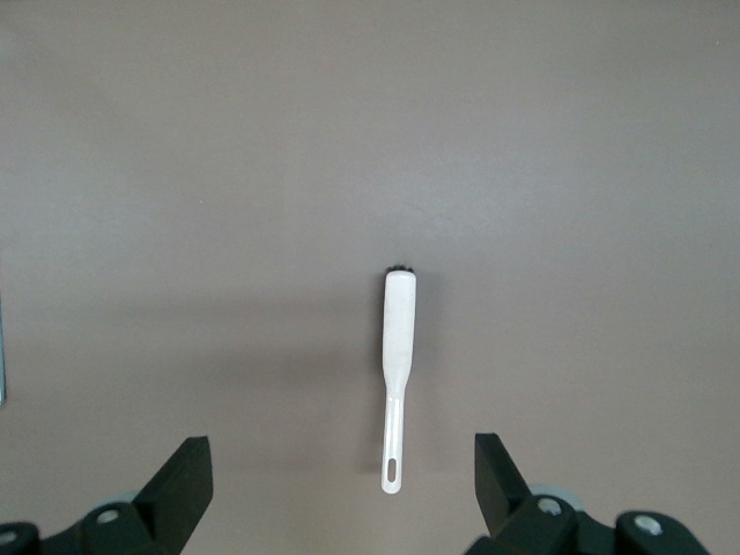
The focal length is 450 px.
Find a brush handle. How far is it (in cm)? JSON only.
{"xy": [394, 404], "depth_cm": 57.1}
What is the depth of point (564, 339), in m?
0.609
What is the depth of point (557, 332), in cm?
60.9
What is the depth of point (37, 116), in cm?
59.3
